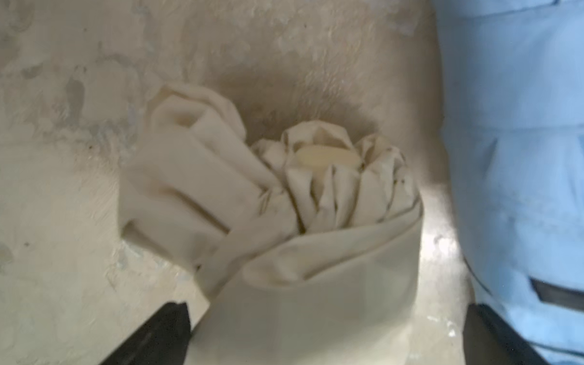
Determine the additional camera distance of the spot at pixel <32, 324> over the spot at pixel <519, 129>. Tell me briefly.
Around 13.9 centimeters, I think.
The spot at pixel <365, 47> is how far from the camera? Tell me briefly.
11.0 centimeters, roughly.
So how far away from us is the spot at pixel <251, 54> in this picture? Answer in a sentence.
It's 12.2 centimeters away.
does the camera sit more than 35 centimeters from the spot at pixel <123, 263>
no
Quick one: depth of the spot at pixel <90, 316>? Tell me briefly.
Estimated at 19.7 centimeters.
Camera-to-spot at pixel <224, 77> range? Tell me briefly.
12.8 centimeters or so.
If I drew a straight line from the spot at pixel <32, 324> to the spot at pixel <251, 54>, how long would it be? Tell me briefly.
About 19.6 centimeters.
